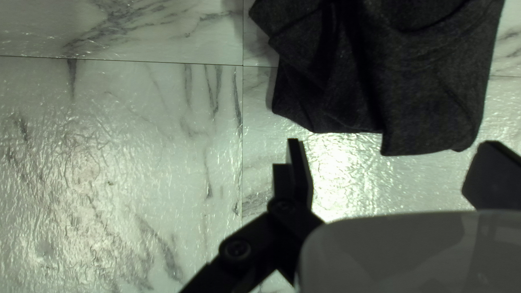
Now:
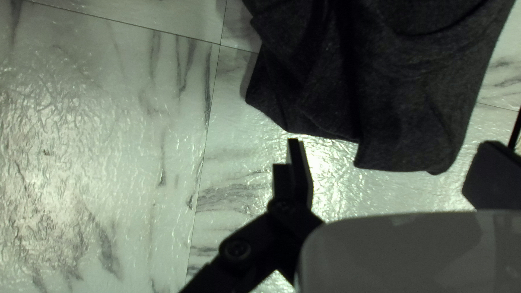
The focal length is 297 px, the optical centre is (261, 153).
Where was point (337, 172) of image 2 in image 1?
[365, 163]
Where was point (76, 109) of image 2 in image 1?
[130, 142]
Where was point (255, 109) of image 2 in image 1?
[282, 117]
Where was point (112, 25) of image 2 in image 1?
[150, 65]
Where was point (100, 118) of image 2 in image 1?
[150, 147]
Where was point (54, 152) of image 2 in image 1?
[116, 181]
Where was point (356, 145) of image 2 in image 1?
[379, 135]
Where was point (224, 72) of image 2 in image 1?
[250, 89]
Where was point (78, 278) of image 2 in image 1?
[149, 288]
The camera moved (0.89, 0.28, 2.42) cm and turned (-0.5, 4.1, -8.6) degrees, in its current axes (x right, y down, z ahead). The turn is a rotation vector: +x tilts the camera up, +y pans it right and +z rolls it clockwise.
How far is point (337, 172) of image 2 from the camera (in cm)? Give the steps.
Match in image 1: (365, 163)
Lens distortion: small
Corrected for the turn = (365, 163) rotated by (0.5, -4.1, 8.6) degrees = (339, 174)
Shift in x = 339 - 337 = 2 px, too small to triangulate
Estimated depth: about 27.0 cm
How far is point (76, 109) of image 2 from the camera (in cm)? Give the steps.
Match in image 1: (130, 142)
Lens distortion: small
Corrected for the turn = (130, 142) rotated by (0.5, -4.1, 8.6) degrees = (107, 117)
Shift in x = 107 - 76 = 31 px
Pixels from centre = 107 - 261 = -154 px
Depth = (focal length * move right - pixels from centre * move ahead) / shift = (297 * 0.89 - (-154) * 2.42) / 31 = (264.33 - (-372.68)) / 31 = 637.01 / 31 = 20.5 cm
